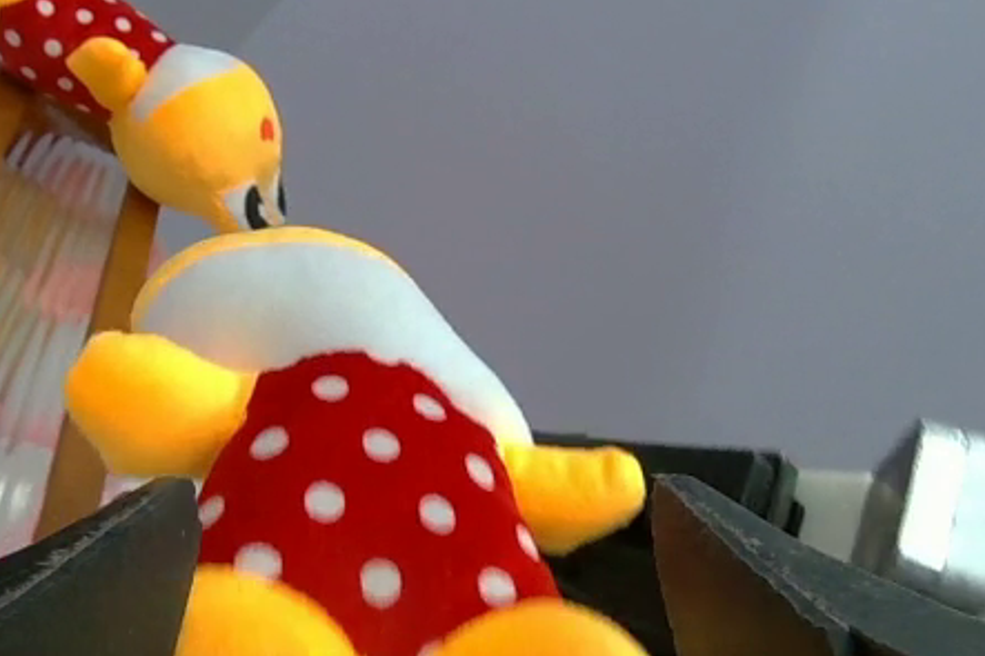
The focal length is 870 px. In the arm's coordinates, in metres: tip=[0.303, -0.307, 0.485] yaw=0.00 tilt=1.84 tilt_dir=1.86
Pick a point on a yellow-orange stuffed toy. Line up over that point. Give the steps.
Yellow-orange stuffed toy: pixel (379, 639)
Spot straight below the gripper: (330, 569)
Gap right in the picture ≈ 0.012 m
Gap up in the picture ≈ -0.010 m
Picture right, in the arm's axes = (cos(yaw), sin(yaw)) = (cos(0.00), sin(0.00)) = (1.000, 0.000)
Picture up, in the arm's axes = (-sin(yaw), cos(yaw)) = (0.000, 1.000)
Move = gap right × picture right + gap up × picture up = 0.012 × (1.000, 0.000) + (-0.010) × (0.000, 1.000) = (0.012, -0.010) m
Goal = tip + move = (0.303, -0.307) + (0.012, -0.010) = (0.315, -0.317) m
Distance to move = √(0.012² + (-0.010)²) = 0.016 m
Lined up already (within 0.02 m)? 0.016 < 0.02, so yes
